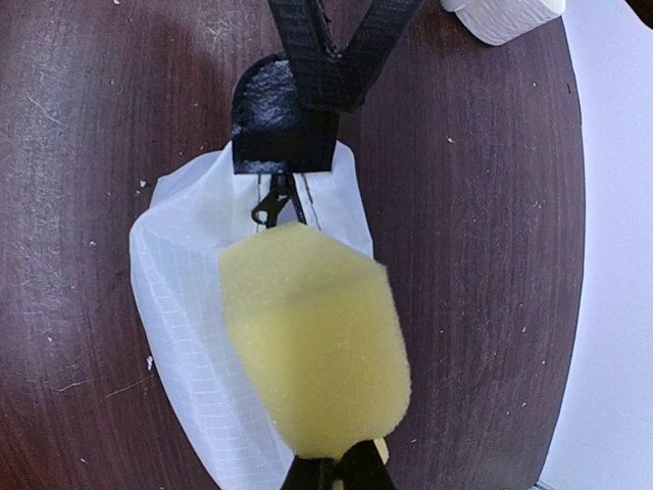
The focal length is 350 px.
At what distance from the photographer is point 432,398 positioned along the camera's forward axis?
27.9cm

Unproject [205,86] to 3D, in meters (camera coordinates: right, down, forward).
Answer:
(-0.075, -0.093, 0.182)

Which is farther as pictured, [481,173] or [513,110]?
[513,110]

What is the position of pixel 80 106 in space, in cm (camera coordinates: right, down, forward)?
(-14.3, -7.7, 15.0)

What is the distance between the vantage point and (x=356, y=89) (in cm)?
8.2

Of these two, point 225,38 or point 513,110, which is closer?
point 225,38

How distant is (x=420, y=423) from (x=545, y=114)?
14.31 inches

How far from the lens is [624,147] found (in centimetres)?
35.1

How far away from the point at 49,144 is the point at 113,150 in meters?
0.041

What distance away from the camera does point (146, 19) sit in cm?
16.0

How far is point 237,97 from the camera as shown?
92 millimetres

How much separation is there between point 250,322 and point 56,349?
0.576 ft

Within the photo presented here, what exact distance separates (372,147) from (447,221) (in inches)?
3.48

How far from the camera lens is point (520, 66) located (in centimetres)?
31.4

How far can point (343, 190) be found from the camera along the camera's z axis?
0.395ft

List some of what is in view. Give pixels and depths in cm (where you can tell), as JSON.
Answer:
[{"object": "yellow sponge block", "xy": [316, 336], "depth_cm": 6.6}, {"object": "white zip pouch", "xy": [179, 296]}]

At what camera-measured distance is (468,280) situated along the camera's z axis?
28.6cm

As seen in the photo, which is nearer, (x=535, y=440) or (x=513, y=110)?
(x=513, y=110)
